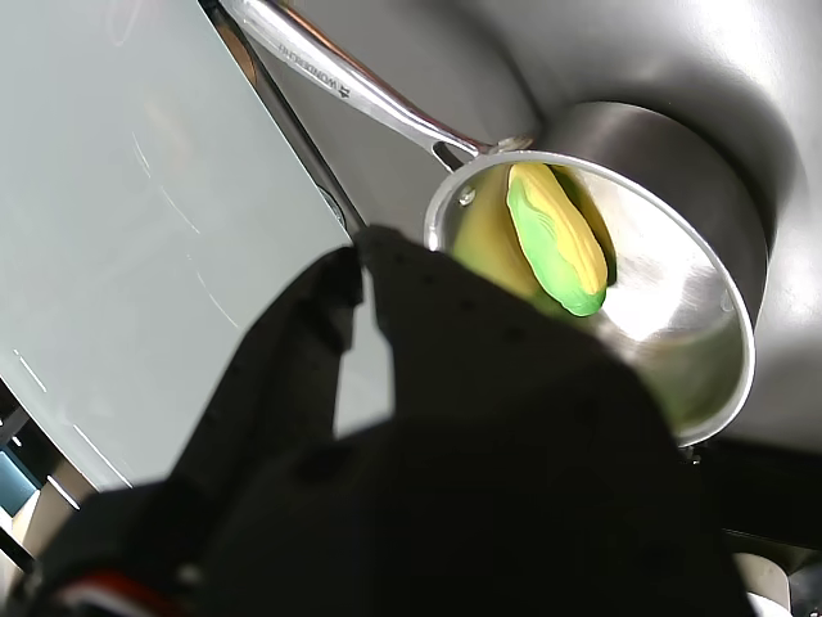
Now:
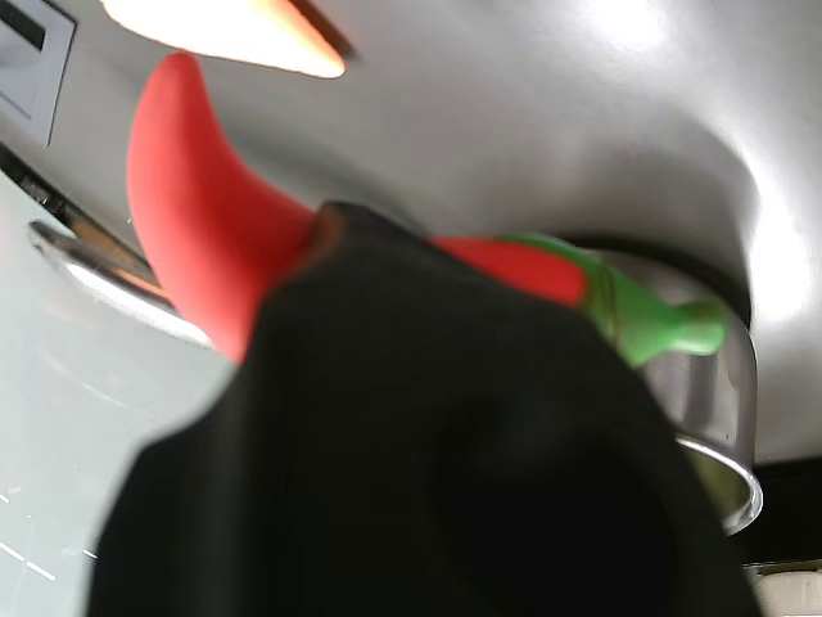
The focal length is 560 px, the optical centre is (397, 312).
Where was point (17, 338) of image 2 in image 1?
[127, 98]
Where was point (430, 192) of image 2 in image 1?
[531, 40]
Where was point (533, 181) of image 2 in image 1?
[610, 46]
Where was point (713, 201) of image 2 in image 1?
[746, 96]
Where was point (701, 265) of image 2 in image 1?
[733, 158]
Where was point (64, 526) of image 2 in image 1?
[91, 273]
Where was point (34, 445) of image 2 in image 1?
[99, 191]
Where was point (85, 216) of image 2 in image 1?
[229, 24]
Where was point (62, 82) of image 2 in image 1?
out of view
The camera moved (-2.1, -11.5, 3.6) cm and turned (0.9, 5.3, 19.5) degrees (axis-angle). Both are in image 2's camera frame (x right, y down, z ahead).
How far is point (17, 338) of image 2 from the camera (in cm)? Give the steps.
In image 1: (127, 98)
Lens distortion: too large to triangulate
Depth by eye: about 37.8 cm
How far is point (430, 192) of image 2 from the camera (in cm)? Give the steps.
In image 1: (531, 40)
Lens distortion: too large to triangulate
Depth by eye: about 26.4 cm
